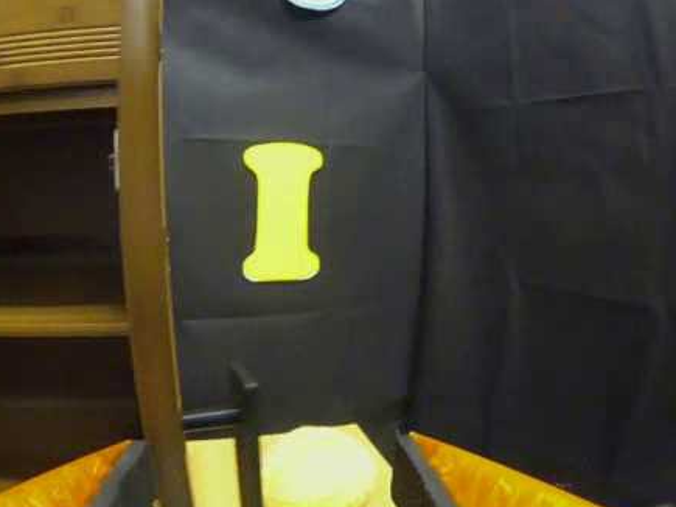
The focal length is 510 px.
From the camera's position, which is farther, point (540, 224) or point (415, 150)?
point (415, 150)

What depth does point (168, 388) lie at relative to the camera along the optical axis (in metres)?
0.14

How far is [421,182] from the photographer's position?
1179 mm

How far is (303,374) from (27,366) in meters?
0.62

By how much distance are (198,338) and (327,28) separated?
0.84 meters

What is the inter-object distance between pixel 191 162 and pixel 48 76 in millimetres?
618

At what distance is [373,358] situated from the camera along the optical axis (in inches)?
47.17

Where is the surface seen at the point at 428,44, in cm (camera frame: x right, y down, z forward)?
(24.2, -58.3, 113.4)

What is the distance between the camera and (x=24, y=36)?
0.33 meters

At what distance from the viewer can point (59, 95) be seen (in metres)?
0.36

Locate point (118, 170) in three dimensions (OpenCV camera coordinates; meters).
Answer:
(-0.061, -0.026, 0.128)

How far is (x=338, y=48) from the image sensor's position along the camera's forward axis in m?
1.05

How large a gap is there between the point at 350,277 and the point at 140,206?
101.4cm

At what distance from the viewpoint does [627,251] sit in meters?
0.72

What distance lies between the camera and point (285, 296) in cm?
108.2

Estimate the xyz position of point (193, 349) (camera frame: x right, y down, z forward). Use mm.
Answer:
(-305, 237, 1021)

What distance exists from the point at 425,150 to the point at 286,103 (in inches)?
14.44

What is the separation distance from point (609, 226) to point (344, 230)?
577 mm

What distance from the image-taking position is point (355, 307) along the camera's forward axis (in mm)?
1155

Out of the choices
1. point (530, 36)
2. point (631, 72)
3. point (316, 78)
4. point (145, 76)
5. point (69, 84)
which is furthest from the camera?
point (316, 78)

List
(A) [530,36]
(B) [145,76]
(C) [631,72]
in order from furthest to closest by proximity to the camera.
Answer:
(A) [530,36]
(C) [631,72]
(B) [145,76]

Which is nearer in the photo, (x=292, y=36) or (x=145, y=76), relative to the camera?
(x=145, y=76)
